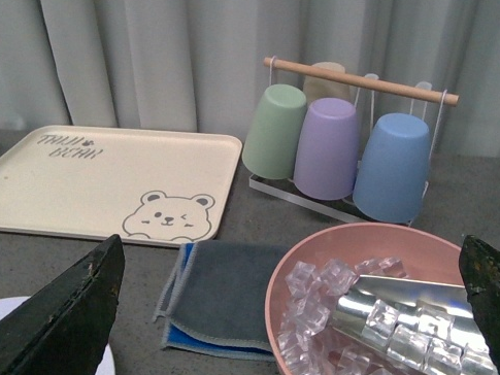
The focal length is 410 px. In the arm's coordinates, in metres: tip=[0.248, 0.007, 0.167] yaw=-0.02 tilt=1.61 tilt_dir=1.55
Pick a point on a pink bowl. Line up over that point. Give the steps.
Pink bowl: pixel (429, 257)
Where the gripper would land: below the picture
Error right in the picture ~ 0.150 m
Error up in the picture ~ 0.208 m
Picture right, in the arm's axes = (cos(yaw), sin(yaw)) = (cos(-0.02), sin(-0.02)) = (1.000, -0.020)
Picture up, in the arm's axes = (-sin(yaw), cos(yaw)) = (0.020, 1.000)
Move = error right * picture right + error up * picture up = 0.150 * (1.000, -0.020) + 0.208 * (0.020, 1.000) = (0.154, 0.205) m
Goal = tip + move = (0.248, 0.007) + (0.154, 0.205) = (0.402, 0.212) m
Length of the move = sqrt(0.154**2 + 0.205**2) = 0.256 m
Lined up before the move (within 0.02 m)? 0.256 >= 0.02, so no
